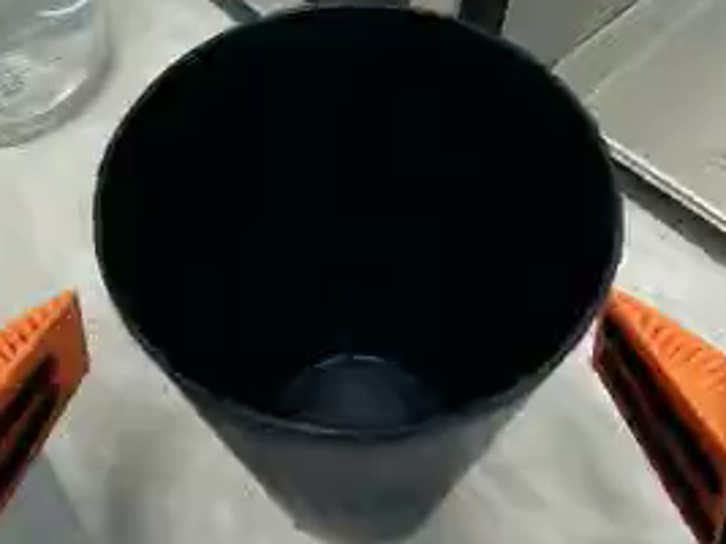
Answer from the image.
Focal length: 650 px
For my depth test, please say which of point (632, 371) and point (583, 31) is the farther object. -> Point (583, 31)
Point (183, 14) vs point (47, 44): is the first one farther from the camera? -> Yes
Give the depth of point (93, 480) relative to the camera. No need to be exact. Spell it out. -> Twenty-five centimetres
Between point (583, 31) and point (96, 520), what's the distance? No need to be exact. Spell it out. -> Thirty centimetres
Does point (96, 520) appear closer to the camera than point (77, 6) in this picture? -> Yes
